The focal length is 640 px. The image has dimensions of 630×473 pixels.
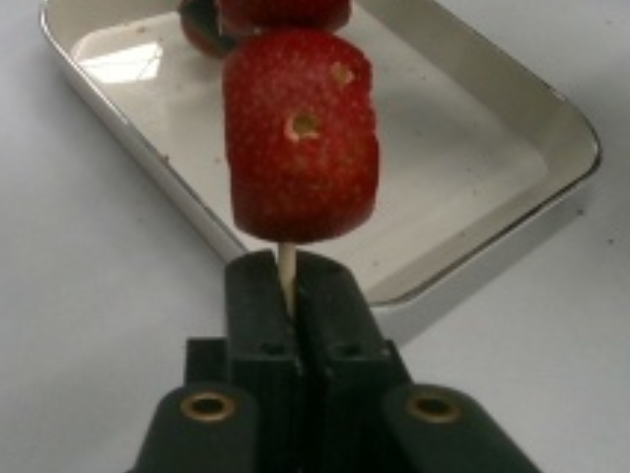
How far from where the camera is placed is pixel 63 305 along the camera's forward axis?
0.148 metres

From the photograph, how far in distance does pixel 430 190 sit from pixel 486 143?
0.041 meters

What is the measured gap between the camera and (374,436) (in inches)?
2.83

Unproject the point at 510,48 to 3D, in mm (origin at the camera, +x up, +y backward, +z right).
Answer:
(82, -302, 84)

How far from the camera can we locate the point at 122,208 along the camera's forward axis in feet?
0.571

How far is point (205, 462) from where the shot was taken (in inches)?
2.36

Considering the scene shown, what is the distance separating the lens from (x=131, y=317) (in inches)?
6.00

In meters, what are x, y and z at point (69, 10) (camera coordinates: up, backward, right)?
(0.074, -0.203, -0.080)

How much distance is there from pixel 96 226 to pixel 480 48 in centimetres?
16.5

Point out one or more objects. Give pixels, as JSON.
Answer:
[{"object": "thin wooden skewer", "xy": [285, 264]}, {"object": "shallow metal tray", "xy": [507, 211]}]

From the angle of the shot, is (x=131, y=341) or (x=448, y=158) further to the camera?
(x=448, y=158)

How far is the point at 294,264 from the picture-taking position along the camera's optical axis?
99 mm

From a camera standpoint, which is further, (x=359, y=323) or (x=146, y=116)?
(x=146, y=116)

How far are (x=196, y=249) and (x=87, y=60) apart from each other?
8.2cm

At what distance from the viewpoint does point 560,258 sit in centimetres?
21.8

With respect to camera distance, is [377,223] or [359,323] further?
[377,223]

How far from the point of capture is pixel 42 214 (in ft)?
0.537

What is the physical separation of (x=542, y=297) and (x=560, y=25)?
181 millimetres
